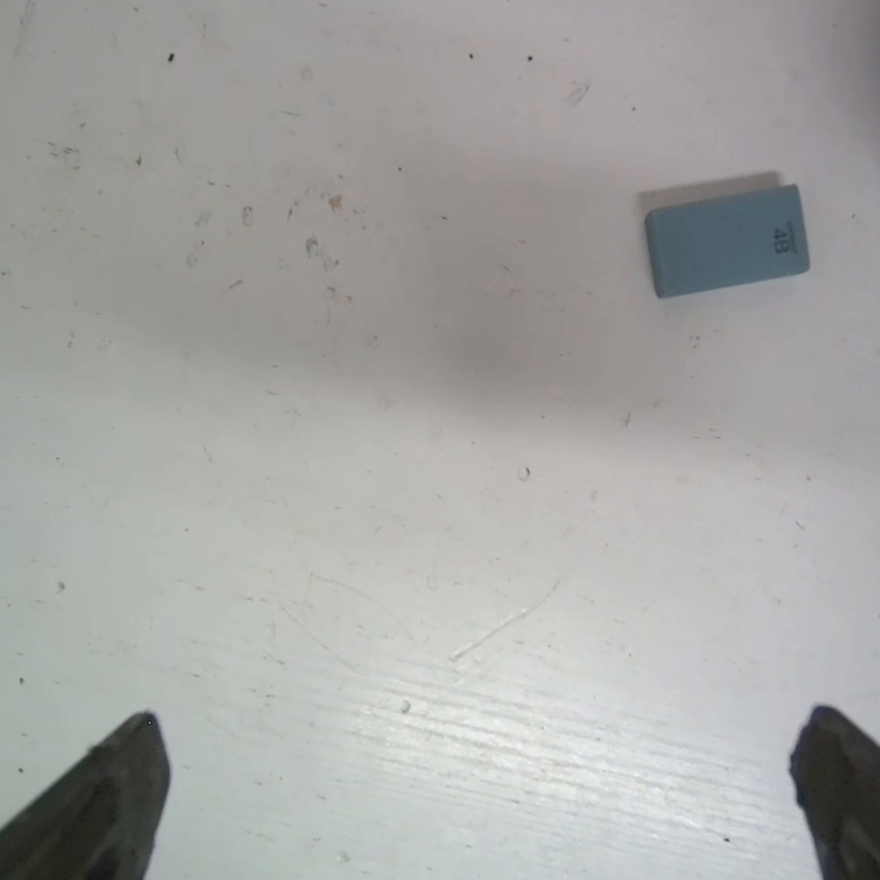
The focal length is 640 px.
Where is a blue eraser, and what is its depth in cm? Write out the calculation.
Pixel: (726, 244)
Endpoints: (649, 255), (804, 227)
Size in the image = √((804 - 649)² + (255 - 227)²) = 158 px
Physical size ≈ 4.6 cm
Distance from the camera = focal length × physical size / size in the image = 640 × 4.6 / 158 = 18.6 cm
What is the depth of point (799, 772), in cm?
9.6
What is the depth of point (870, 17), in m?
0.20
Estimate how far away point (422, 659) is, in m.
0.20
